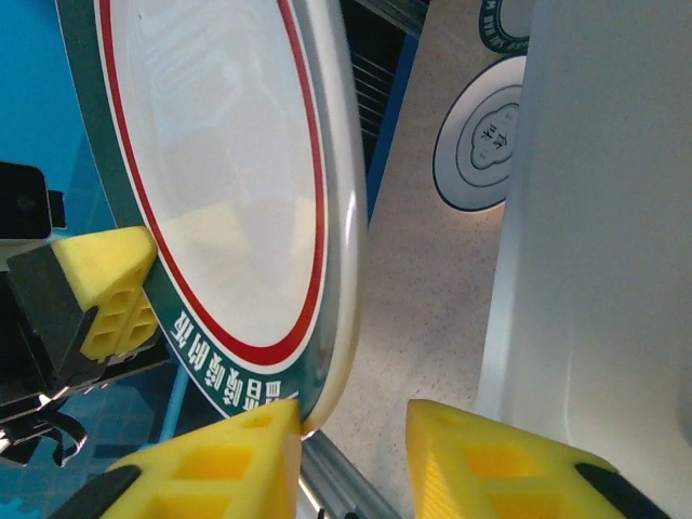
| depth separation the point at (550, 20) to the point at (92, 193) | 313 millimetres. |
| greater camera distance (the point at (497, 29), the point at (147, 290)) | The point at (497, 29). |
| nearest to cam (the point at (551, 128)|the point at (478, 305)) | The point at (551, 128). |
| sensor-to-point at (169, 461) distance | 65 millimetres. |
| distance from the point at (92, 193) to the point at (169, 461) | 578 millimetres. |
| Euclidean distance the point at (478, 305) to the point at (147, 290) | 344 millimetres. |
